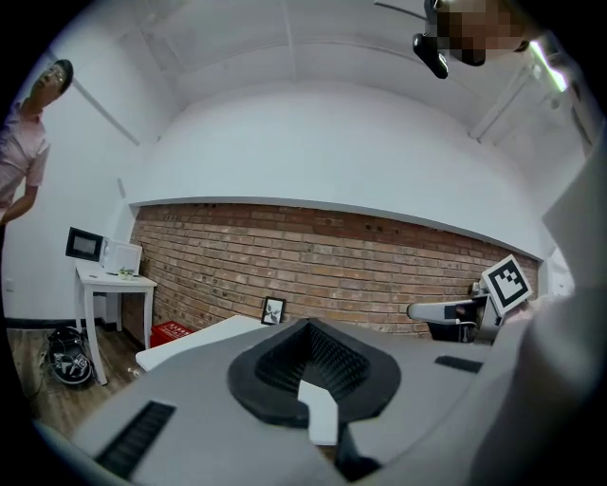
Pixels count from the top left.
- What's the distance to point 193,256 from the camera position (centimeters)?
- Roughly 85.9 centimeters
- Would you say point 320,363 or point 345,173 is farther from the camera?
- Point 345,173
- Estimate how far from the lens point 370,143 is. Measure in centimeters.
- Roughly 79.5 centimeters
